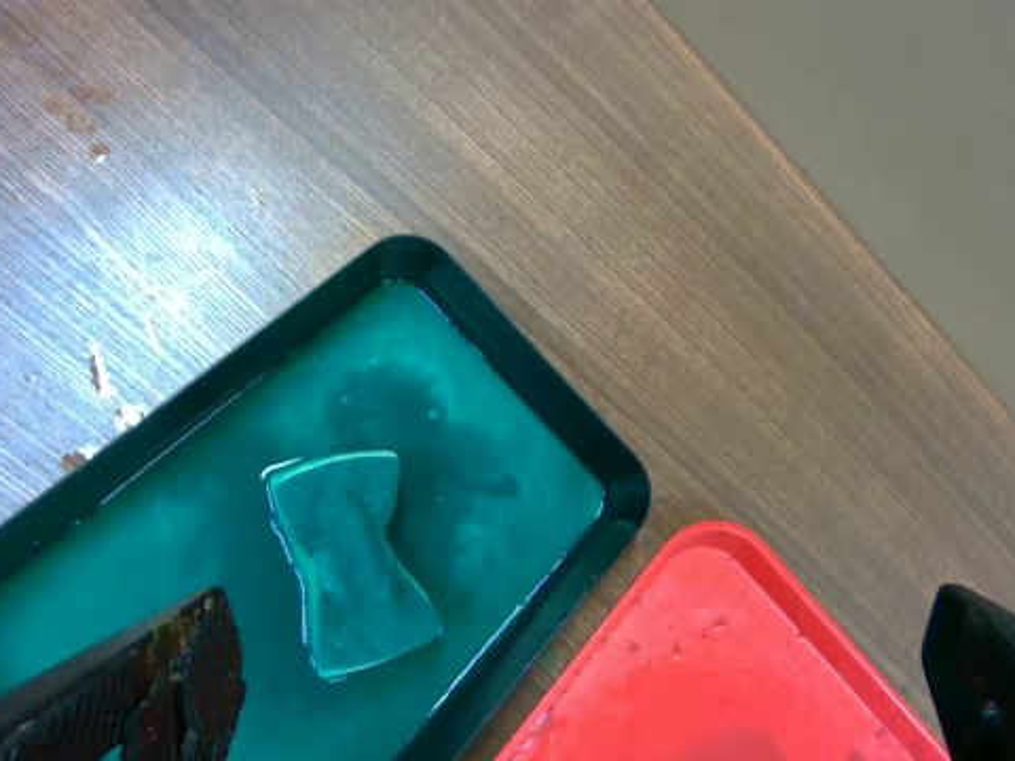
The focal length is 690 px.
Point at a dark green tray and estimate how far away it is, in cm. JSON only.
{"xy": [394, 366], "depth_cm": 34.8}
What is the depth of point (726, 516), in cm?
41.1
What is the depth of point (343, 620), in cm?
28.8
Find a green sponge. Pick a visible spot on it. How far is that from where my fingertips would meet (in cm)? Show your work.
Where the fingertips would meet: at (578, 625), depth ≈ 9.5 cm
Green sponge: at (368, 616), depth ≈ 29.1 cm
Forward = object depth - fingertip depth = 29.1 - 9.5 = 19.6 cm
Right of the fingertips ≈ -9.1 cm
Down from the fingertips ≈ 6.6 cm
Distance = √(forward² + right² + down²) = √(19.6² + (-9.1)² + 6.6²) = 22.6 cm
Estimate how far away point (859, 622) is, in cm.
43.2
